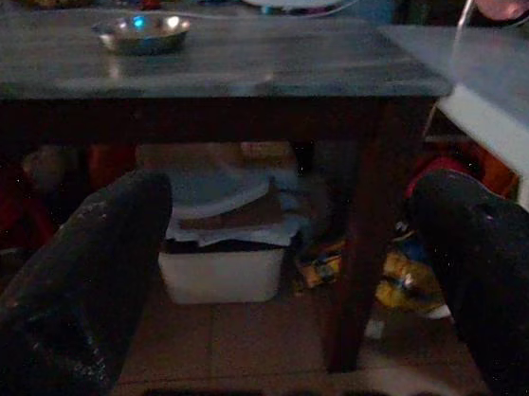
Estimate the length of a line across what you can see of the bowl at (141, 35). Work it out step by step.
Actual span ≈ 11.5 cm
Endpoints: (98, 35), (186, 35)
Span in pixels = 186 - 98 = 88 px
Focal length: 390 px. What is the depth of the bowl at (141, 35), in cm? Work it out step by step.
Distance = focal length × actual span / span in pixels = 390 × 11.5 / 88 = 51.0 cm
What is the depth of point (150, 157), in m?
1.01
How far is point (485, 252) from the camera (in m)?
0.07
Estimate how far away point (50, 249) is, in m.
0.06
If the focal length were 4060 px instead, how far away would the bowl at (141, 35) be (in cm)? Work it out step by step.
Distance = focal length × actual span / span in pixels = 4060 × 11.5 / 88 = 530.6 cm
